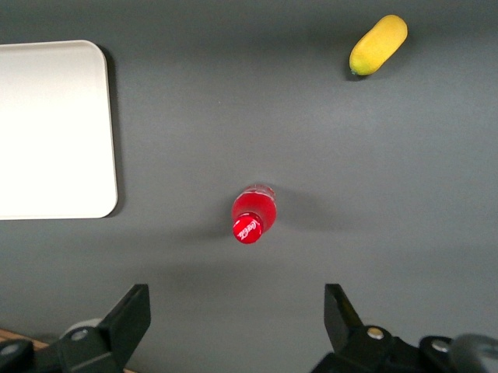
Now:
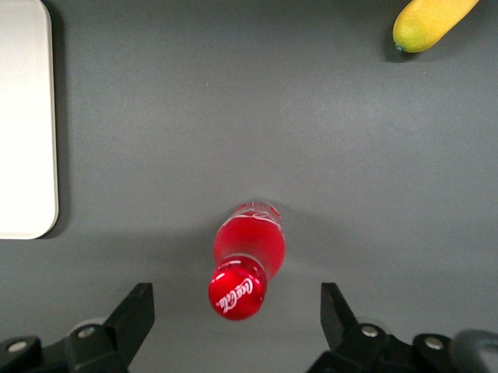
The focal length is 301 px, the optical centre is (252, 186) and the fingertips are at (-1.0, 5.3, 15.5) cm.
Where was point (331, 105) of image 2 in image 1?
[308, 113]
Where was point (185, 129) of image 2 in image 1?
[205, 135]
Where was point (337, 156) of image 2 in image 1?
[314, 150]
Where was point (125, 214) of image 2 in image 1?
[164, 197]
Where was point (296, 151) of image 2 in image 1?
[284, 147]
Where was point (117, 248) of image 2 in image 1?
[159, 221]
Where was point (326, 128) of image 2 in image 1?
[305, 130]
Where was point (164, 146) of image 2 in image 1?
[190, 147]
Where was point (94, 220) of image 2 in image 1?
[142, 202]
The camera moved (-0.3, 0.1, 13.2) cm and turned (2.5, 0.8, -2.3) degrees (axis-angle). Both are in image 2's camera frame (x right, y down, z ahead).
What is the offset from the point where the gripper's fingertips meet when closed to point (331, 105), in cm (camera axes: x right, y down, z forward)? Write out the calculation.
Match in image 1: (308, 113)
Lens distortion: small
With the camera's turn undone = (308, 113) rotated by (-2.5, -0.8, 2.3) degrees = (306, 129)
Disparity in x = 306 - 331 = -25 px
Pixels from centre = 306 - 252 = 54 px
Depth = (focal length * move right - pixels from centre * move ahead) / disparity = (301 * (-0.3) - 54 * 13.2) / (-25) = (-90.3 - 712.8) / (-25) = -803.1 / (-25) = 32.1 cm
Right of the camera: about 8.4 cm
Down from the camera: about -8.8 cm
From the fingertips = (right, down, depth) - fingertips = (8.4, -8.8, 32.1) - (-1.0, 5.3, 15.5) = (9.4, -14.1, 16.6) cm
Between the fingers? no
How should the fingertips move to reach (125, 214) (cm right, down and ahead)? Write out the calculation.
Match in image 1: (164, 197)
Lens distortion: small
With the camera's turn undone = (164, 197) rotated by (-2.5, -0.8, 2.3) degrees = (159, 207)
Disparity in x = 159 - 125 = 34 px
Pixels from centre = 159 - 252 = -93 px
Depth = (focal length * move right - pixels from centre * move ahead) / disparity = (301 * (-0.3) - (-93) * 13.2) / 34 = (-90.3 - (-1227.6)) / 34 = 1137.3 / 34 = 33.4 cm
Right of the camera = (x - centre x) * depth / focal length = (125 - 252) * 33.4 / 301 = -14.1 cm
Down from the camera = (y - centre y) * depth / focal length = (214 - 186) * 33.4 / 301 = 3.1 cm
From the fingertips = (right, down, depth) - fingertips = (-14.1, 3.1, 33.4) - (-1.0, 5.3, 15.5) = (-13.1, -2.2, 17.9) cm
Between the fingers? no
